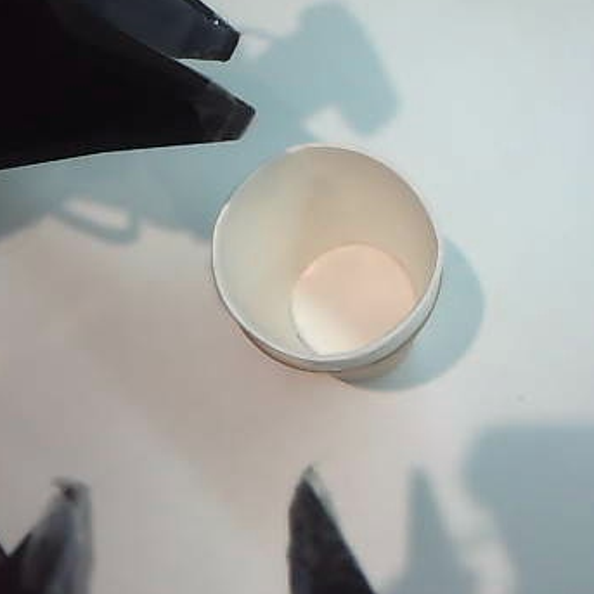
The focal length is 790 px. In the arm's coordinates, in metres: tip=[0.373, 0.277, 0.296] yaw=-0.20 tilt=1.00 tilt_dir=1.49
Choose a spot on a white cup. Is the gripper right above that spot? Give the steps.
White cup: at (324, 239)
Spot straight below the gripper: (361, 539)
Gap right in the image: about -0.012 m
Gap up in the image: about 0.123 m
Image right, in the arm's axes = (cos(yaw), sin(yaw)) = (cos(-0.20), sin(-0.20)) = (0.980, -0.199)
Image up, in the arm's axes = (-sin(yaw), cos(yaw)) = (0.199, 0.980)
Move = gap right * image right + gap up * image up = -0.012 * (0.980, -0.199) + 0.123 * (0.199, 0.980) = (0.013, 0.123) m
Target = tip + move = (0.373, 0.277) + (0.013, 0.123) = (0.386, 0.400) m
Length of the move = sqrt(0.013^2 + 0.123^2) = 0.124 m
Lined up (within 0.02 m)? 0.124 >= 0.02, so no
